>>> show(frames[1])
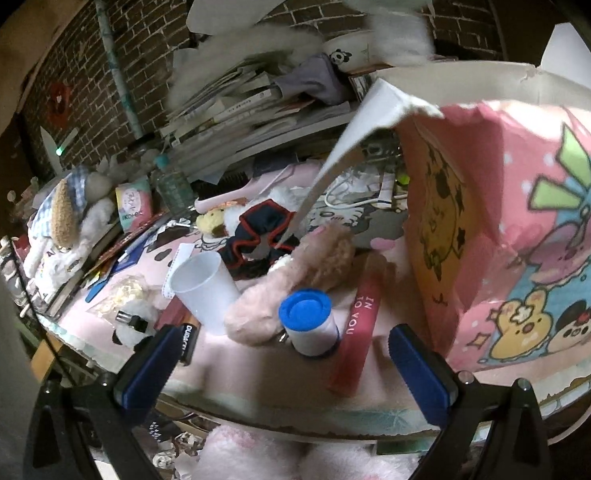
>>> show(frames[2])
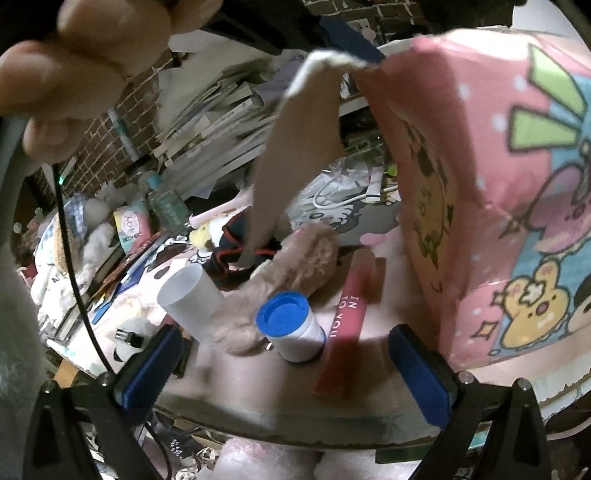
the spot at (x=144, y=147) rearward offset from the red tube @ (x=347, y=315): 588 mm
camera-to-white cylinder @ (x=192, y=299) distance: 143 mm
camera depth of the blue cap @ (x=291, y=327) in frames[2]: 112 mm
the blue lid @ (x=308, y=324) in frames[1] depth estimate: 121 mm
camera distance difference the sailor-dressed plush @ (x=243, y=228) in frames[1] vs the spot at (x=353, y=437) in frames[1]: 98 mm
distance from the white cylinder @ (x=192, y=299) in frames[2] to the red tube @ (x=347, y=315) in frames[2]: 96 mm
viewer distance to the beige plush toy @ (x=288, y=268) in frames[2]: 147 mm
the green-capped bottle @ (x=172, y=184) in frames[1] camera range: 347 mm
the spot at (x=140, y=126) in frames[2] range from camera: 666 mm
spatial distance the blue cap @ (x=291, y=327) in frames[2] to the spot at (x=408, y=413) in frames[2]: 73 mm
